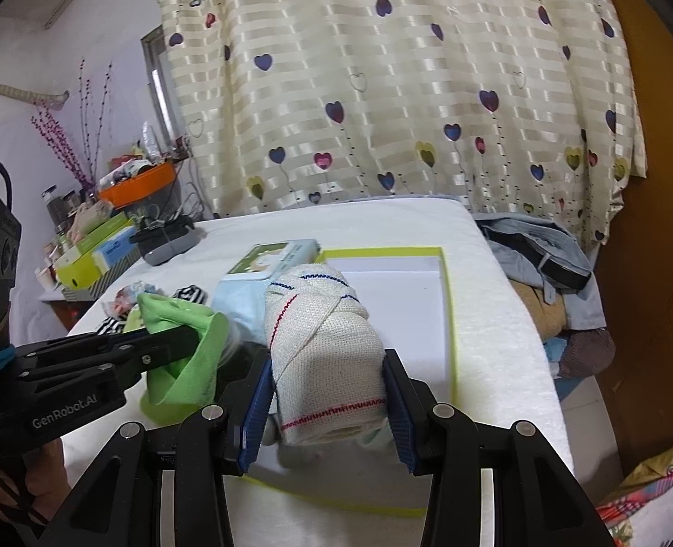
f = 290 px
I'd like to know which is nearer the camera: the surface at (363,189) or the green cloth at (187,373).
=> The green cloth at (187,373).
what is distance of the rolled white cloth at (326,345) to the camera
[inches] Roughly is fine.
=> ~4 in.
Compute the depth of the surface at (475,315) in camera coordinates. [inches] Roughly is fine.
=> ~11 in.
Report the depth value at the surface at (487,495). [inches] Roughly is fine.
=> ~5 in.
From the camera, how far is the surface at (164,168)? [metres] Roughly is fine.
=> ~0.79 m.
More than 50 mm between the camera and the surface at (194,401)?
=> Yep.
